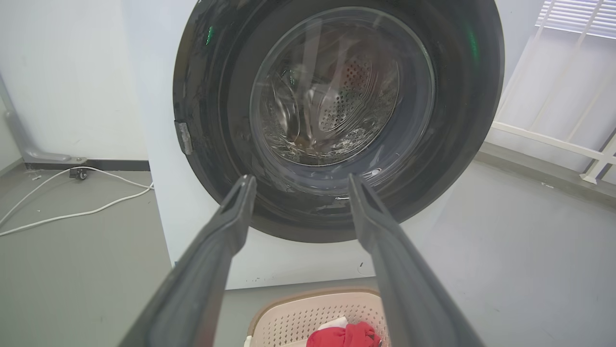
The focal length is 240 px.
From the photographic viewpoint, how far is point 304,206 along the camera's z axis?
47.8 centimetres

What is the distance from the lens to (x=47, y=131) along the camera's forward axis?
903 millimetres

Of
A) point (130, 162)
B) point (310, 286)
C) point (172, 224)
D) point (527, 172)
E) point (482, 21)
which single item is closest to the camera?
point (482, 21)

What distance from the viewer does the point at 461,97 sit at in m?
0.39

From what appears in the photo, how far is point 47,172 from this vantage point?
95.1 cm

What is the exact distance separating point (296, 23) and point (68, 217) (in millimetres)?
996

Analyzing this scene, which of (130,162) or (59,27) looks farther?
(130,162)

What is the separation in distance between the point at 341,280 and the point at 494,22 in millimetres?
681

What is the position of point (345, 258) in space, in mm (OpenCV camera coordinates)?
(101, 249, 637)

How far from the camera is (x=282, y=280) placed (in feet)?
2.12

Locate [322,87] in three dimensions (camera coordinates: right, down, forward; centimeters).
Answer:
(2.6, -14.4, 43.3)

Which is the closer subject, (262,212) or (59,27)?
(262,212)

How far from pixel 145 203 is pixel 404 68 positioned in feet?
3.18

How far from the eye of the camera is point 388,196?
488 millimetres

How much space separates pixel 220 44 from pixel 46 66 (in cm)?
98.0

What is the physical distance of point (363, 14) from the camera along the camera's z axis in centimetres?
32.9

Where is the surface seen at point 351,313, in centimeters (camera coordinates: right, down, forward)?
(9.5, 32.4, 51.4)

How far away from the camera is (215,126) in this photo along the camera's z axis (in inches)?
13.83

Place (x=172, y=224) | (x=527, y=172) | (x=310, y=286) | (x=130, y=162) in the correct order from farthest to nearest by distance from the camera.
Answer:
1. (x=527, y=172)
2. (x=130, y=162)
3. (x=310, y=286)
4. (x=172, y=224)

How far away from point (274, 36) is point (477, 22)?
0.29 metres

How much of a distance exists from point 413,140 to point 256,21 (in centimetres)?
33.2

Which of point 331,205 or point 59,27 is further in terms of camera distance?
point 59,27

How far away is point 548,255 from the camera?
0.91 meters
